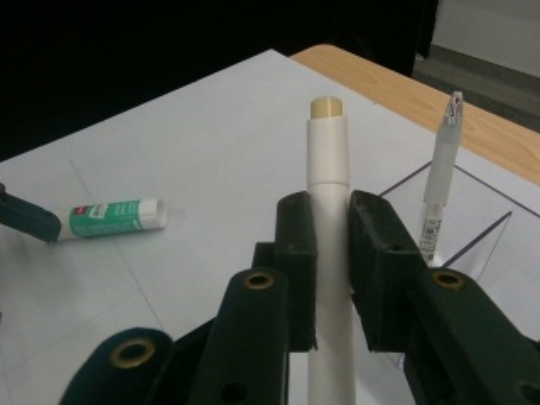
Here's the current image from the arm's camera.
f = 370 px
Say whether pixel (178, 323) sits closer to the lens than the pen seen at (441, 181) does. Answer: no
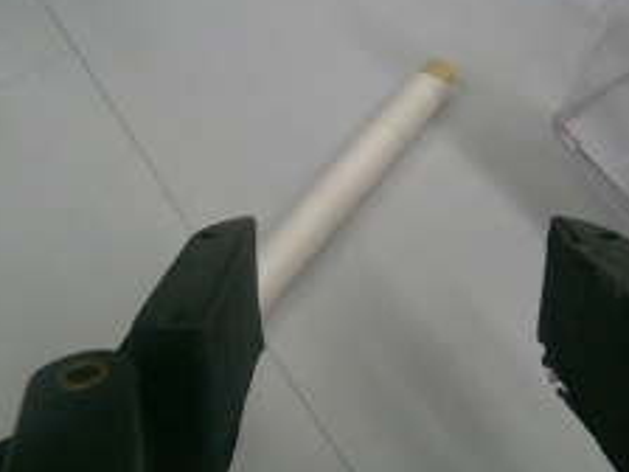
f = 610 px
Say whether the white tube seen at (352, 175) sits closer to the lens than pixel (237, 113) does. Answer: yes
